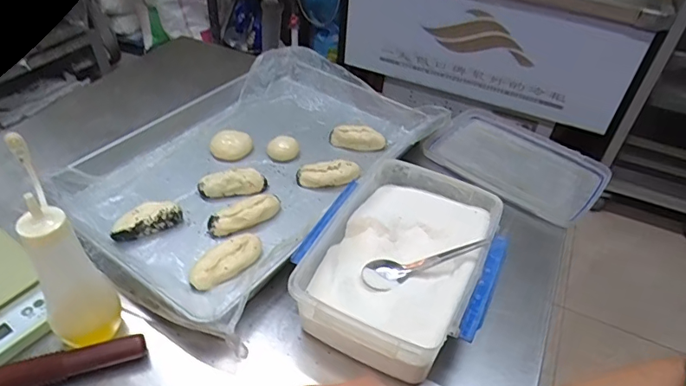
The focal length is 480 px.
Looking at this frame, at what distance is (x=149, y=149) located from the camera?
0.921 m

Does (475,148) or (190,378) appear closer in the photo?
(190,378)

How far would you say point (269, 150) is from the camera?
3.055ft

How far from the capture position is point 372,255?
2.256 feet

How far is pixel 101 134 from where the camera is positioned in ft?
3.325

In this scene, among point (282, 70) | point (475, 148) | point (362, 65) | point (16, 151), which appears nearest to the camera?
point (16, 151)

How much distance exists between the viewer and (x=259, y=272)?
657 mm

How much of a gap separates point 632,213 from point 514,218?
172.0cm

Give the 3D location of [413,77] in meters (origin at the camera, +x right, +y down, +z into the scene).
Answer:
(0.386, -0.632, 2.632)

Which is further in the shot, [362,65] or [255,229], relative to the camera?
[362,65]

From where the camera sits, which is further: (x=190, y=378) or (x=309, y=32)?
(x=309, y=32)

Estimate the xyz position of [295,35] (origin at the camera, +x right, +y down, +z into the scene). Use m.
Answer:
(-0.272, -0.905, 2.774)

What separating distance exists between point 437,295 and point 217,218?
1.169 ft

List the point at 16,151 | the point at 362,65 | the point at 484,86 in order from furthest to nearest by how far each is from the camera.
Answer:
the point at 362,65, the point at 484,86, the point at 16,151

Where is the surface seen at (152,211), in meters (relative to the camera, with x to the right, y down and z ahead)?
(-0.294, 0.029, 0.745)

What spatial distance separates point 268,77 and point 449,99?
1.785 m

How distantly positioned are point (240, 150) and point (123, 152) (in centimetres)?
21.6

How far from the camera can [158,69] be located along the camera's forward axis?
1.171 meters

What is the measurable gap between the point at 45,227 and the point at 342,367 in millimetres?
376

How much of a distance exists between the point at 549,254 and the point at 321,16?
2355 mm

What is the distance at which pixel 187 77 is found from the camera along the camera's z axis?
120.7cm

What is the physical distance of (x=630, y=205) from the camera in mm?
2205

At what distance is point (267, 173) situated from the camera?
893mm
